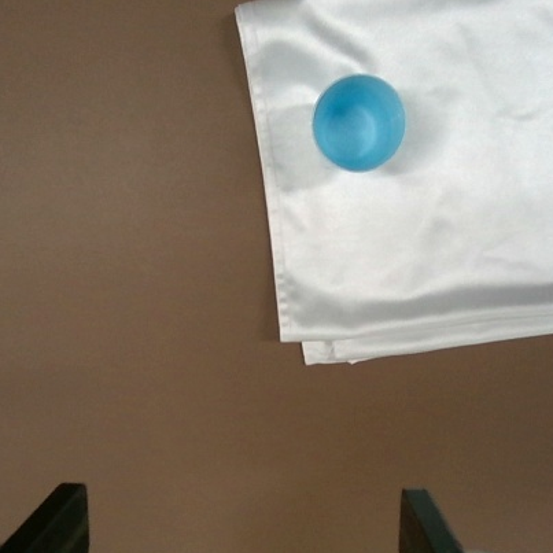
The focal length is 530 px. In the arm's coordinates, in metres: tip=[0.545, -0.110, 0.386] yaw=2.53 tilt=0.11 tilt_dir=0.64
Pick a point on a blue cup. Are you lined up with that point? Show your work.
Blue cup: pixel (358, 113)
Where the gripper would land: (281, 300)
Gap right in the image ≈ 0.068 m
Gap up in the image ≈ 0.169 m
Image right, in the arm's axes = (cos(yaw), sin(yaw)) = (cos(2.53), sin(2.53)) = (-0.819, 0.574)
Image up, in the arm's axes = (-sin(yaw), cos(yaw)) = (-0.574, -0.819)
Move = gap right · image right + gap up · image up = 0.068 · (-0.819, 0.574) + 0.169 · (-0.574, -0.819) = (-0.153, -0.099) m
Target = tip + move = (0.545, -0.110) + (-0.153, -0.099) = (0.392, -0.209) m
Length of the move = √((-0.153)² + (-0.099)²) = 0.182 m
Lined up (within 0.02 m)? 0.182 ≥ 0.02, so no
